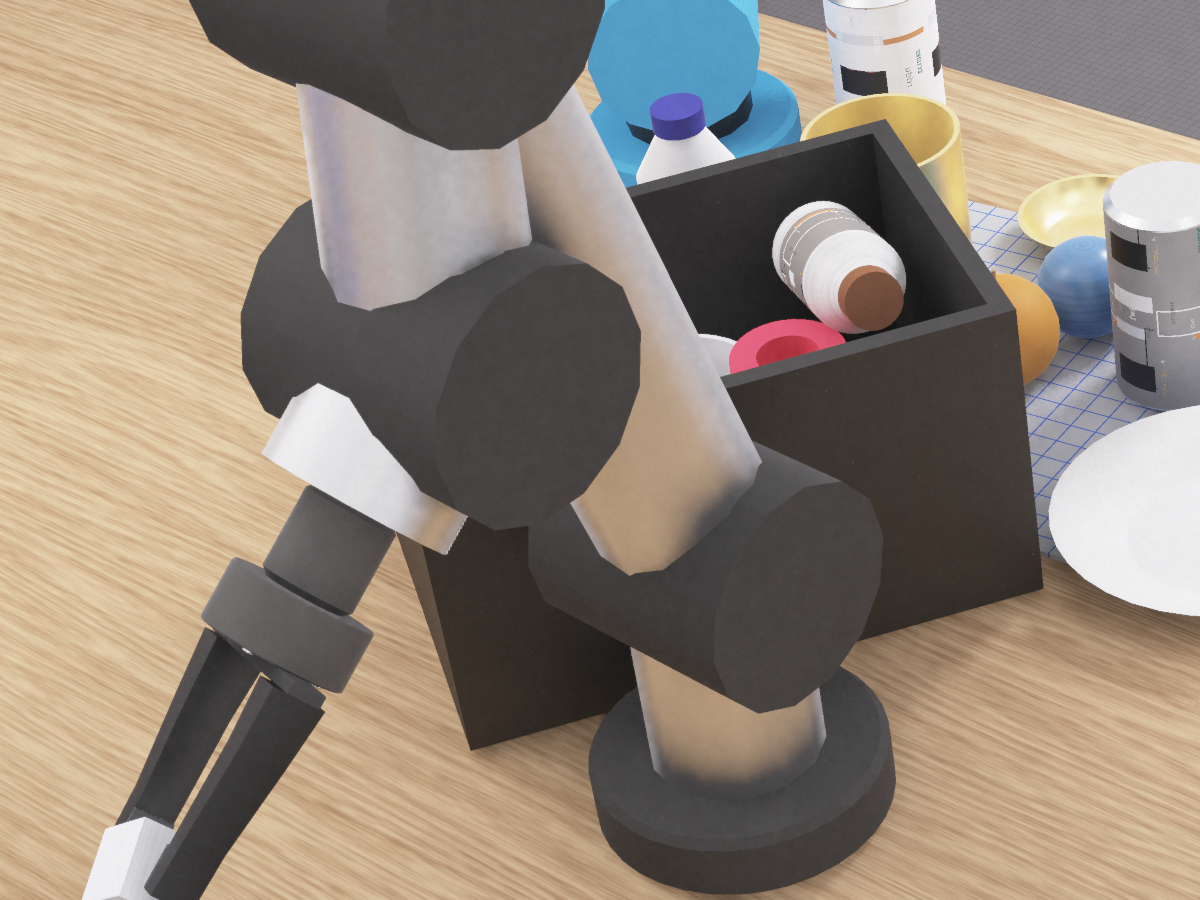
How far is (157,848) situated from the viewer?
4.239 feet

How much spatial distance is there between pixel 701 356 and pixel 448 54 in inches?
9.61

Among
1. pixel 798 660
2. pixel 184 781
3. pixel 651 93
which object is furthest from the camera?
pixel 651 93

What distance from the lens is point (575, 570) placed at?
57.90 inches

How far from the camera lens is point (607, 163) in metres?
1.308

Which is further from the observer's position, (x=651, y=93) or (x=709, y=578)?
(x=651, y=93)

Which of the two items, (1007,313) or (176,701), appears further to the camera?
(1007,313)

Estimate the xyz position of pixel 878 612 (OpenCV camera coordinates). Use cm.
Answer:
(13.9, 8.1, 163.9)

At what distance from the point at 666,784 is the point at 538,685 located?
10.8cm

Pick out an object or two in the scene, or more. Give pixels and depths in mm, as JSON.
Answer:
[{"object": "bottle", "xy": [840, 268], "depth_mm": 1621}]

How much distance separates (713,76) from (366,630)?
28.63 inches

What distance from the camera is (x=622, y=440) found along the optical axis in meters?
1.370

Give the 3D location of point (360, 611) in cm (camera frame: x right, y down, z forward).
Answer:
(-12.6, 8.5, 173.5)

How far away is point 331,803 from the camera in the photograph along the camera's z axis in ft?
5.291

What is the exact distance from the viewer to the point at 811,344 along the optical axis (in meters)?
1.646

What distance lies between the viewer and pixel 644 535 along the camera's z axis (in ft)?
4.636

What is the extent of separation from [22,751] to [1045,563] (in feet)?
1.745

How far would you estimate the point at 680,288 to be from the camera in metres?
1.735
